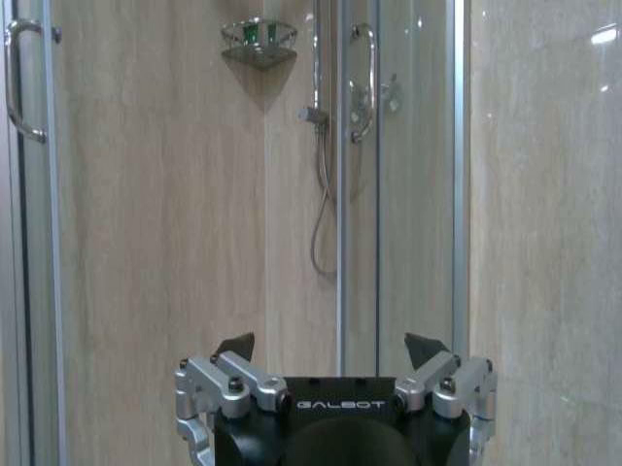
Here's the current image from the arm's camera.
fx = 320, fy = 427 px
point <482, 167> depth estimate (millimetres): 818
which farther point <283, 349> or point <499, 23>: point <283, 349>
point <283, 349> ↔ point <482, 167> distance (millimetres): 945
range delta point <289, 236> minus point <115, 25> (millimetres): 307
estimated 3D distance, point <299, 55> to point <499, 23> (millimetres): 763
